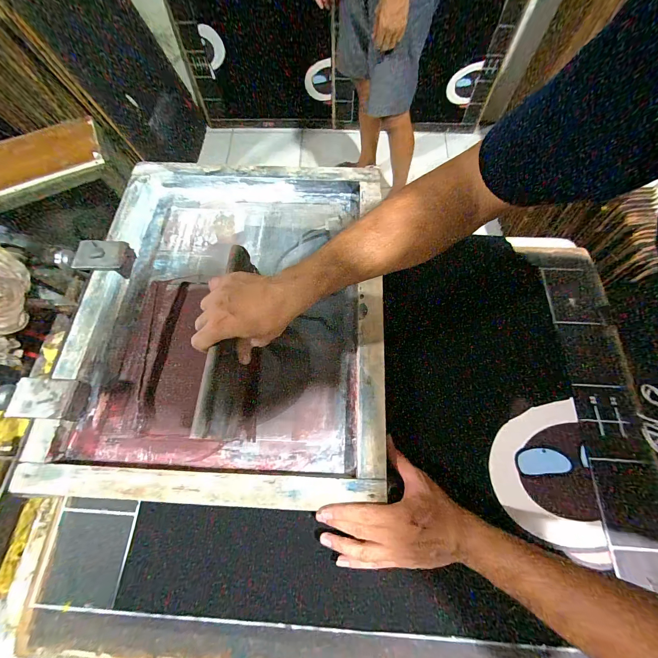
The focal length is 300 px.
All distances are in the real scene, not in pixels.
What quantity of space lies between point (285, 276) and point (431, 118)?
1.78m

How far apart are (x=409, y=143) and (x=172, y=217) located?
3.549 feet

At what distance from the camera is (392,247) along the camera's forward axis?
0.32m

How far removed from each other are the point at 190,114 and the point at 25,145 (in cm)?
103.7

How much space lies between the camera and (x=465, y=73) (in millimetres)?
1442

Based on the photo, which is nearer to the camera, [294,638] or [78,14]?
[294,638]

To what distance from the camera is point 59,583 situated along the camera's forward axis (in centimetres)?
36.6

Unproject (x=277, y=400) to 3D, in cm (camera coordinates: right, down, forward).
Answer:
(-7.5, 10.4, 43.6)

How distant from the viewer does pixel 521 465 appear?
407mm

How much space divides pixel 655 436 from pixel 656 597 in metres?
0.23

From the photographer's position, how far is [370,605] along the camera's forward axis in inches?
14.33

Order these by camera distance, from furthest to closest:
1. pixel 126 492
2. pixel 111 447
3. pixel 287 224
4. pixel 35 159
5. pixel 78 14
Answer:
pixel 78 14, pixel 35 159, pixel 287 224, pixel 111 447, pixel 126 492

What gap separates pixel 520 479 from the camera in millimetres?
398

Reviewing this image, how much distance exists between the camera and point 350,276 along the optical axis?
0.33 meters

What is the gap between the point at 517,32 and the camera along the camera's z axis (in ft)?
4.58

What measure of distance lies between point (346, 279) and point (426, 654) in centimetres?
42.9

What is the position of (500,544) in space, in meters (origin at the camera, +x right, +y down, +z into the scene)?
(0.177, 0.222, 0.309)

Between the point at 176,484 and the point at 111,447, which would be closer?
the point at 176,484

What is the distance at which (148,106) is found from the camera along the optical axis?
1464 millimetres

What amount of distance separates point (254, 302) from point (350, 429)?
225mm

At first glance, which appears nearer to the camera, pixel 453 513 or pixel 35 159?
pixel 453 513

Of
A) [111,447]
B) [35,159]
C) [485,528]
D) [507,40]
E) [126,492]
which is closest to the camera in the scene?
[485,528]

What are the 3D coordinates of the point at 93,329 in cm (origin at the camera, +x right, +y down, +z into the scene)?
(-36.0, 0.1, 45.7)
